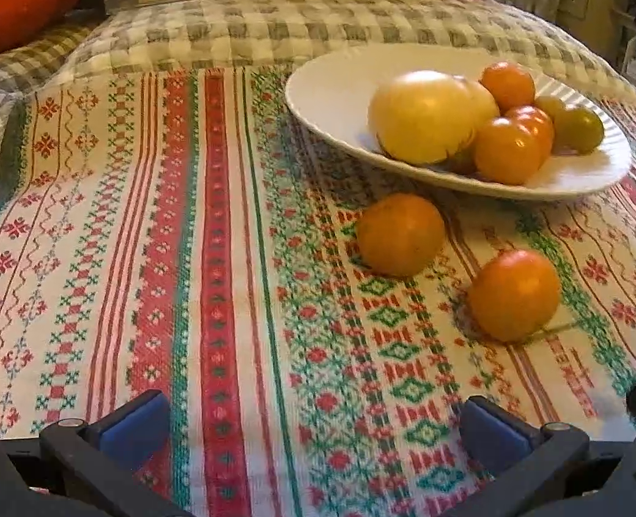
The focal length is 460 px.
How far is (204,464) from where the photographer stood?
0.453ft

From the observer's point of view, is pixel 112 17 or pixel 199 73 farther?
pixel 112 17

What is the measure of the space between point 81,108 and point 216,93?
3.97 inches

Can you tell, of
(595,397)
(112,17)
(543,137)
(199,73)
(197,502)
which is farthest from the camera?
(112,17)

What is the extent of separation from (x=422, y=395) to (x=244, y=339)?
0.238ft

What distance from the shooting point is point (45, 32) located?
42.5 cm

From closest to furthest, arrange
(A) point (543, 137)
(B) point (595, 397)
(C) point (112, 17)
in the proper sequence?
(B) point (595, 397) → (A) point (543, 137) → (C) point (112, 17)

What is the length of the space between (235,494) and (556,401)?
12.4 centimetres

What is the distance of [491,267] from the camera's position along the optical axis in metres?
0.167

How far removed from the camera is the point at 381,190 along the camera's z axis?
0.254 meters

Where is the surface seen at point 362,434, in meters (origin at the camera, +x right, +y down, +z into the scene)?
(0.015, 0.060, 0.147)

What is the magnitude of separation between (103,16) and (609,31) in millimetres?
2402

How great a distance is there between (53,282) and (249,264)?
0.335 ft

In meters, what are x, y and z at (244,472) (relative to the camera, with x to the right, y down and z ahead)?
(-0.024, 0.070, 0.136)

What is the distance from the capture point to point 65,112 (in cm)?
28.4

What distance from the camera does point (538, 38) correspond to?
0.372m

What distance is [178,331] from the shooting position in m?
0.180

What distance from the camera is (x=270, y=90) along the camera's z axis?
0.323 m

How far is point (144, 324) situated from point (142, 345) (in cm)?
1.1

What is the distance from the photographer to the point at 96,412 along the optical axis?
15.1cm

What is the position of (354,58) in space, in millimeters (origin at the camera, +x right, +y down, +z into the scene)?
(27, -148, 314)

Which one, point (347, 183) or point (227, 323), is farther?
point (347, 183)

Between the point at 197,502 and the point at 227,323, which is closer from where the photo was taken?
the point at 197,502
